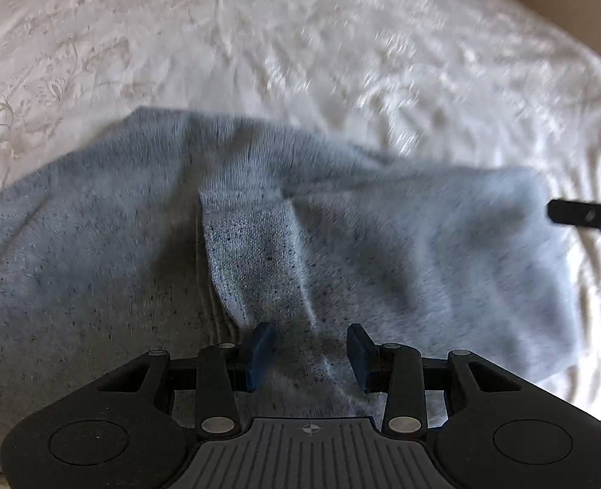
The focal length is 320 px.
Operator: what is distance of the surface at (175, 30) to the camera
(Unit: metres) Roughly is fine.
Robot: roughly 0.27m
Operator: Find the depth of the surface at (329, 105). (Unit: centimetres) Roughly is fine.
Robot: roughly 25cm
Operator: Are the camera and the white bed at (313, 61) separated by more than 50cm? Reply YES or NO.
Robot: NO
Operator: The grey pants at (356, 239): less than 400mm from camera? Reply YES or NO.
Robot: YES
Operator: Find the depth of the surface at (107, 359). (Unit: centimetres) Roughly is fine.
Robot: roughly 14cm
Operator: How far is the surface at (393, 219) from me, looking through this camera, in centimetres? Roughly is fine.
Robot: roughly 17cm
